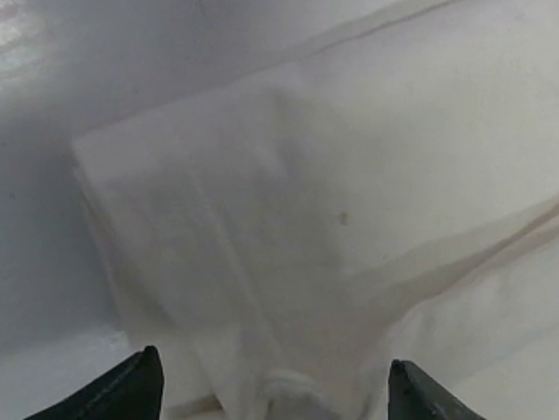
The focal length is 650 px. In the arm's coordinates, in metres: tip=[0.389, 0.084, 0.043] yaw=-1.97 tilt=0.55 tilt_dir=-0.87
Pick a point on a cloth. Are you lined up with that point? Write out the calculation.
Cloth: at (545, 191)
Going straight down, the gripper lands at: (249, 318)
Gap right in the image ≈ 0.087 m
Gap up in the image ≈ 0.030 m
Image right, in the arm's axes = (cos(yaw), sin(yaw)) = (cos(-1.97), sin(-1.97)) = (-0.389, -0.921)
Image up, in the arm's axes = (-sin(yaw), cos(yaw)) = (0.921, -0.389)
Move = gap right × image right + gap up × image up = 0.087 × (-0.389, -0.921) + 0.030 × (0.921, -0.389) = (-0.006, -0.092) m
New position = tip + move = (0.389, 0.084) + (-0.006, -0.092) = (0.383, -0.008) m
Length of the move = √((-0.006)² + (-0.092)²) = 0.092 m
Lined up (within 0.02 m)? 0.092 ≥ 0.02, so no
